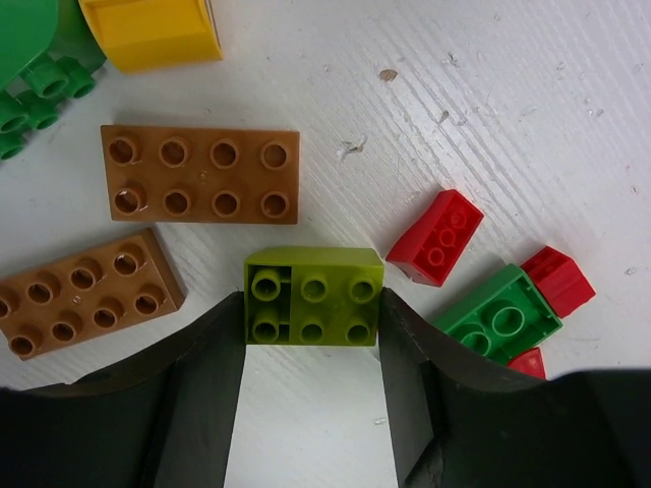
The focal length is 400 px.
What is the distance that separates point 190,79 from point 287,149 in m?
0.040

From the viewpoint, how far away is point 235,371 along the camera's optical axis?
0.126 meters

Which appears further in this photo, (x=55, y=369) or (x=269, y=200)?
(x=55, y=369)

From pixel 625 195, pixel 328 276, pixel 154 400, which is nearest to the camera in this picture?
pixel 154 400

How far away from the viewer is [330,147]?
142mm

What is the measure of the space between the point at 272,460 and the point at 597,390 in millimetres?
178

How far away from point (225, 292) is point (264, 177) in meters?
0.050

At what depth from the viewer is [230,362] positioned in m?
0.120

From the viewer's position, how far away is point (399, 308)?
0.389 feet

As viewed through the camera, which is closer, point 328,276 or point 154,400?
point 154,400

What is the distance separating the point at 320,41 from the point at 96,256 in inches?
4.17

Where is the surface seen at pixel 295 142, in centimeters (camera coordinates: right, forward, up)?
(-1.1, 13.2, 3.4)

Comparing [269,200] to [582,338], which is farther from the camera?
[582,338]

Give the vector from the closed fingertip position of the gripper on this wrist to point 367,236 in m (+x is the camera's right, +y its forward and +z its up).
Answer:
(0.020, 0.004, 0.023)

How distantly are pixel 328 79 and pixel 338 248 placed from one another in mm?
59

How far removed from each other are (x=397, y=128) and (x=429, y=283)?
56 millimetres

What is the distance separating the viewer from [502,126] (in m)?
0.144

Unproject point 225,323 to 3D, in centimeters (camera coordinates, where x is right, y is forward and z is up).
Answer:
(-3.0, 11.6, -2.2)

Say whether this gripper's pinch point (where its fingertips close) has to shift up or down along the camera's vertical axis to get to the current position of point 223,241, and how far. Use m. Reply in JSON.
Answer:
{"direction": "up", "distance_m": 0.021}

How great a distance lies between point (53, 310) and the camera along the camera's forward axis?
143 millimetres

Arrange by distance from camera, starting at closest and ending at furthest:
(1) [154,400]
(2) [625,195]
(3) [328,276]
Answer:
1. (1) [154,400]
2. (3) [328,276]
3. (2) [625,195]

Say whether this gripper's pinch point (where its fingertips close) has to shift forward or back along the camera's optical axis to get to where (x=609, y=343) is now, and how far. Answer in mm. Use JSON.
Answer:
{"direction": "forward", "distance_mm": 27}

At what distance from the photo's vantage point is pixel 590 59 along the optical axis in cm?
13.8

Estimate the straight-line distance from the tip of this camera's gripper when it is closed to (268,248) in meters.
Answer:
0.025

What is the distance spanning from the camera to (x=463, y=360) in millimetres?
82

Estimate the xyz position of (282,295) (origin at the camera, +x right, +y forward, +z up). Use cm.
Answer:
(-1.5, 13.8, -1.6)

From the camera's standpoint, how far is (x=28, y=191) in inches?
5.44
